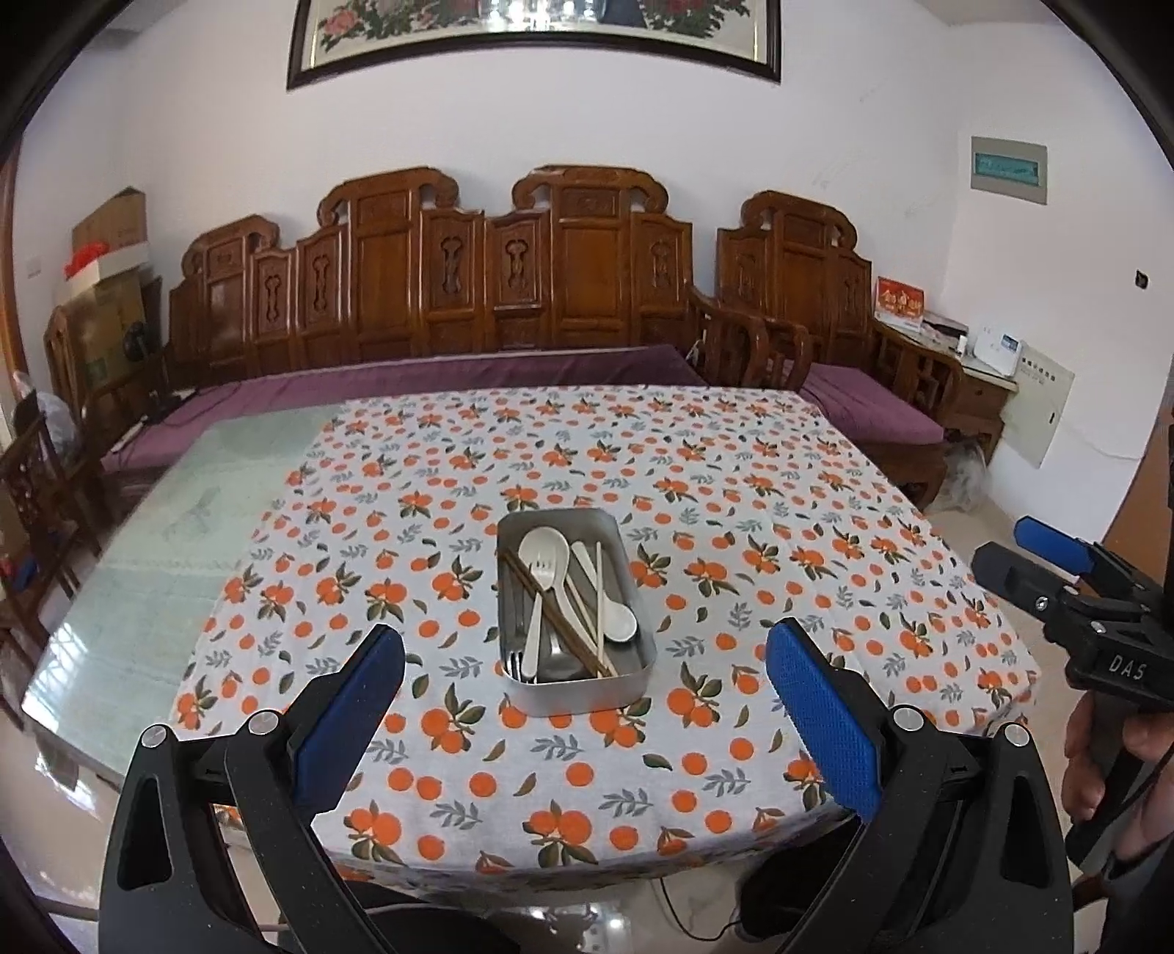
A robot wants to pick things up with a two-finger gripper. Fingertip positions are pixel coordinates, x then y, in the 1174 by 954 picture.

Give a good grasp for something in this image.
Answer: [[564, 677], [604, 725]]

